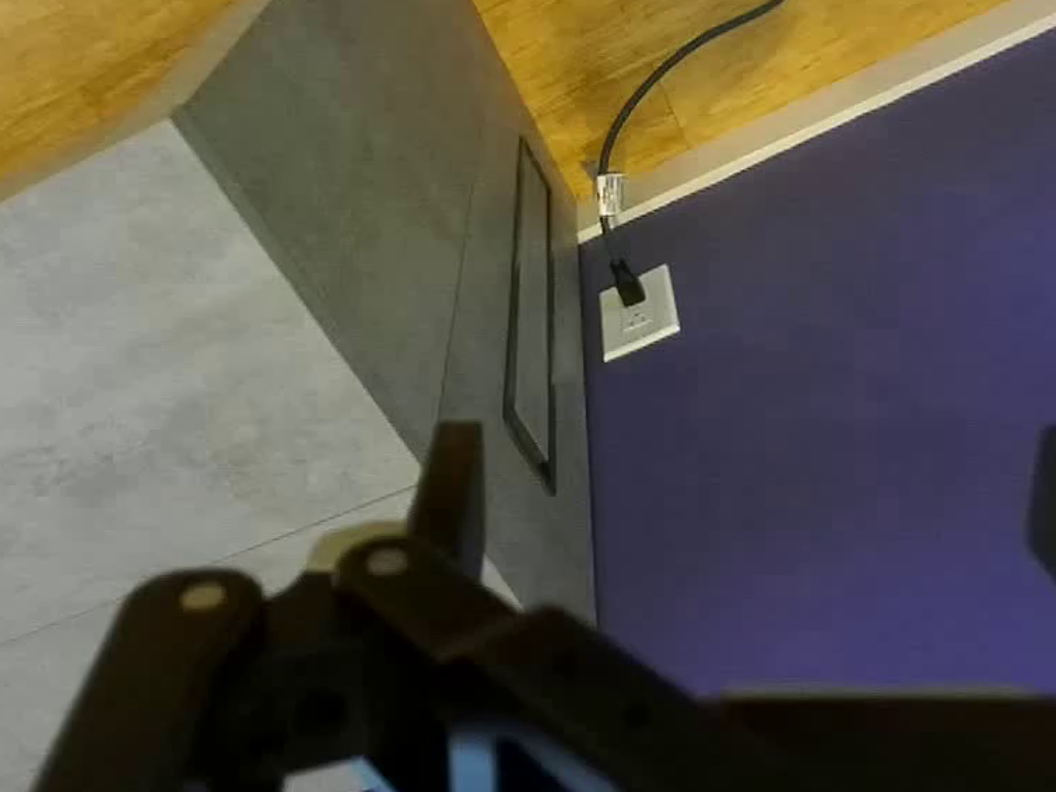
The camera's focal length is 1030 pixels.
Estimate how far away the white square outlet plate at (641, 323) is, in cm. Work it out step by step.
True span ≈ 7.7 cm
Edges: (601, 327), (674, 297)
Apparent span = √((674 − 601)² + (327 − 297)²) = 79 px
Depth = focal length × true span / apparent span = 1030 × 7.7 / 79 = 100.4 cm
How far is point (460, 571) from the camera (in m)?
0.113
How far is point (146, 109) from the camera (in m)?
0.455
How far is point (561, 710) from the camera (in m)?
0.084
